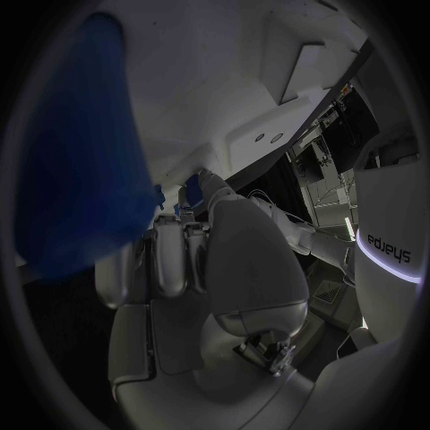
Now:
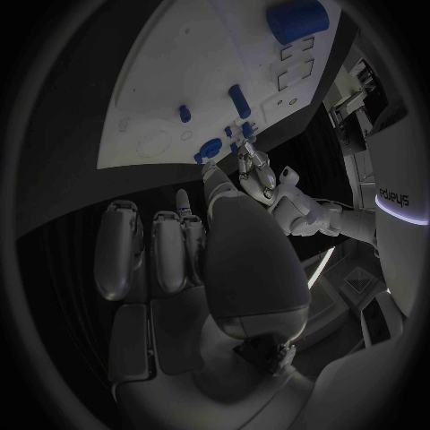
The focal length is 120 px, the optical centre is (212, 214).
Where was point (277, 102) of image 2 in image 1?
[256, 139]
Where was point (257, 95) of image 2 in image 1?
[221, 113]
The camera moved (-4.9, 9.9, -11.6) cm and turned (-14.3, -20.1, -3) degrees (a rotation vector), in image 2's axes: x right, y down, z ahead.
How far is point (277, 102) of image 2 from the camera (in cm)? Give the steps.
Match in image 1: (256, 139)
Lens distortion: too large to triangulate
Estimated depth ≈ 19.2 cm
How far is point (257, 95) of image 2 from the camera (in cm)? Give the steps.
Match in image 1: (221, 113)
Lens distortion: too large to triangulate
Estimated depth ≈ 16.9 cm
